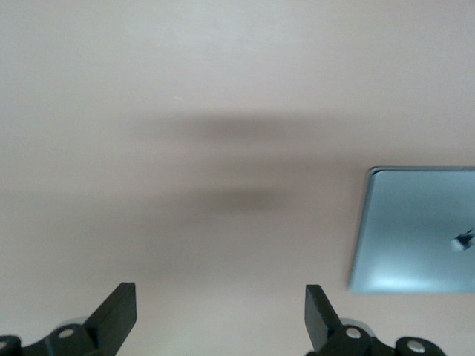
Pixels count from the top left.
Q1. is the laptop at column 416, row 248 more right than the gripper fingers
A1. Yes.

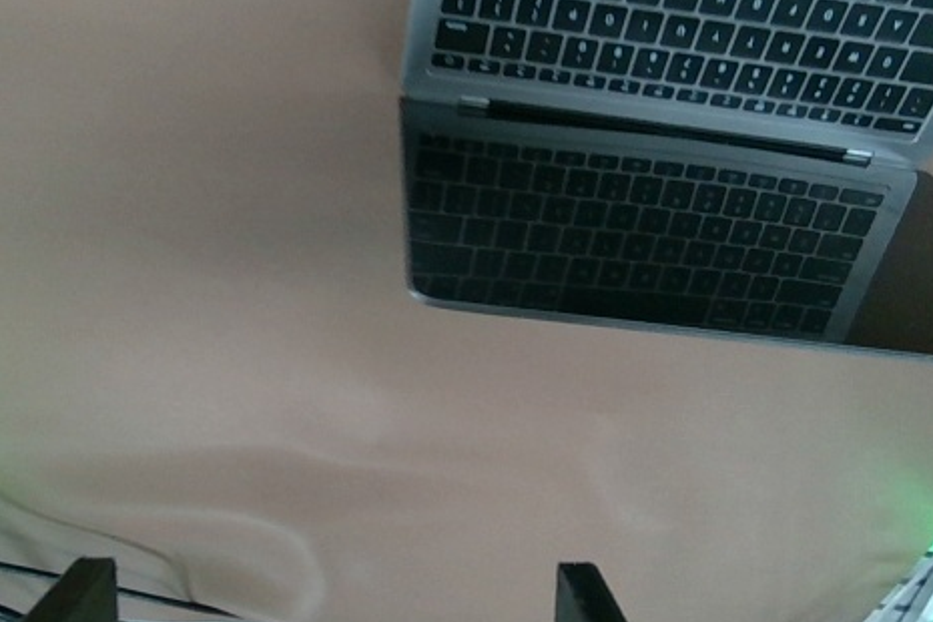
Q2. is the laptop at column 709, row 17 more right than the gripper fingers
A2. Yes.

